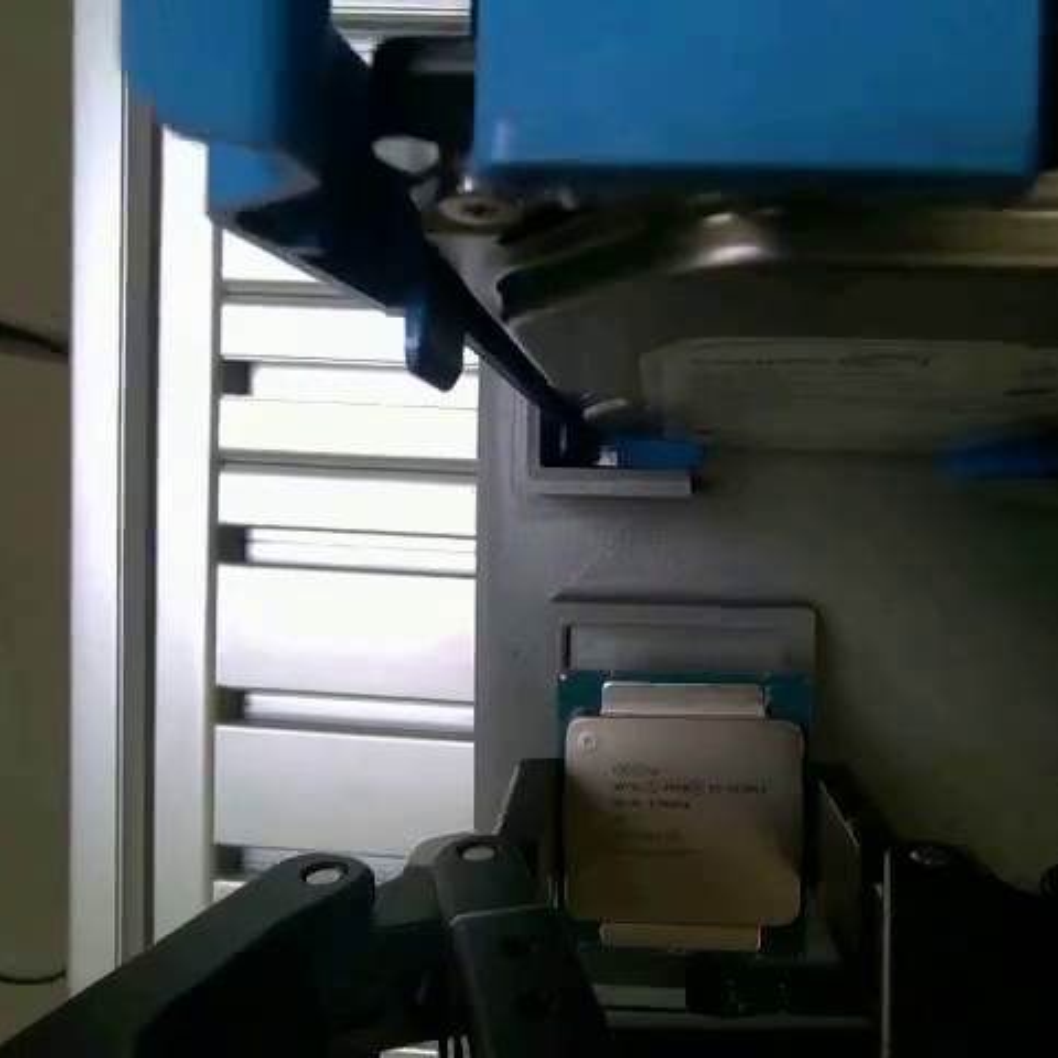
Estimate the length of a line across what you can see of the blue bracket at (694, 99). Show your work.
Physical span: about 2.4 cm
Endpoints: (477, 99), (1039, 99)
Apparent span = 1039 - 477 = 562 px
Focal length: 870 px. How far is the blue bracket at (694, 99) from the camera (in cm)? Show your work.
Depth = focal length * physical span / apparent span = 870 * 2.4 / 562 = 3.7 cm
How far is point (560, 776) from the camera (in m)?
0.144
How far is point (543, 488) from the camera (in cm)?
15.3
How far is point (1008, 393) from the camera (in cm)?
9.5
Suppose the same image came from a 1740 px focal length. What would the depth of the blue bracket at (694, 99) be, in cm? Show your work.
Depth = focal length * physical span / apparent span = 1740 * 2.4 / 562 = 7.4 cm
